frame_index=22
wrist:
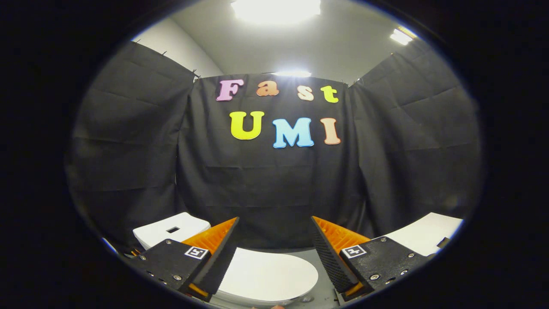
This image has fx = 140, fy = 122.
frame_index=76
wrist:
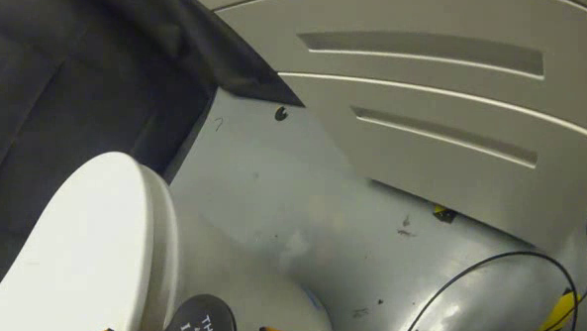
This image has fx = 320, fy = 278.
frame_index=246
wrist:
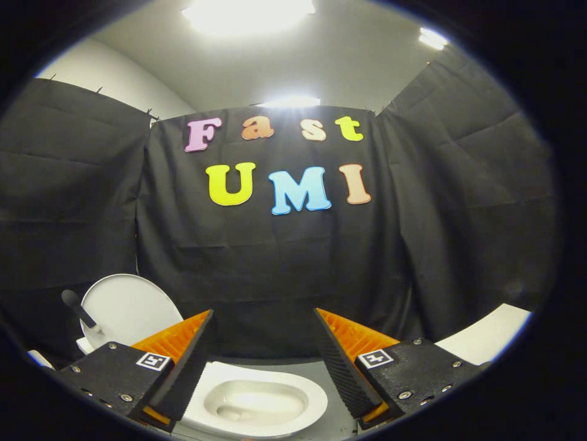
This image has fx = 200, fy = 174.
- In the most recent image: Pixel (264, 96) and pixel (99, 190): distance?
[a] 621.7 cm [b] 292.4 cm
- b
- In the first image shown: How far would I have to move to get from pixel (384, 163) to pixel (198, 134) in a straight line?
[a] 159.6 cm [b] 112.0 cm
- a
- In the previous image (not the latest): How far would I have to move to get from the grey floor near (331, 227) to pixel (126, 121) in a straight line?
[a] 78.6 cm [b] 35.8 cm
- a
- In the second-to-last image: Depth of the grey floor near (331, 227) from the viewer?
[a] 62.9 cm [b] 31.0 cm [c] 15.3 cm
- a
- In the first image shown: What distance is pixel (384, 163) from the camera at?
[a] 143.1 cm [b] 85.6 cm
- b
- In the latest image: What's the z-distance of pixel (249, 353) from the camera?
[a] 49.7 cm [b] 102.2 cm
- b
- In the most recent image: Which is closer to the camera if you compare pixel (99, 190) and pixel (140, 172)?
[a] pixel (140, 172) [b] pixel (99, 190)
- b
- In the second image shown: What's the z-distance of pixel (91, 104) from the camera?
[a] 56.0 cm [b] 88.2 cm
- b
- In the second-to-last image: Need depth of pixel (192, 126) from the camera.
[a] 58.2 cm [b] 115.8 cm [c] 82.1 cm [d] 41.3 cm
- b
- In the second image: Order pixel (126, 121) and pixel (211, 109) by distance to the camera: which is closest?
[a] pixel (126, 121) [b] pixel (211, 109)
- a
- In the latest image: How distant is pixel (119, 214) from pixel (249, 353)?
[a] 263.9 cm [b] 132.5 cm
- b
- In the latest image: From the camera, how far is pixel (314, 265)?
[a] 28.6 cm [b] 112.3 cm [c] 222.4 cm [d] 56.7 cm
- b
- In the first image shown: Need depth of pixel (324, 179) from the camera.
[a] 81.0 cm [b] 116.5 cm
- b
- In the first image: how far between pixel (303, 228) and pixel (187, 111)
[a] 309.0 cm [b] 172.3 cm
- b
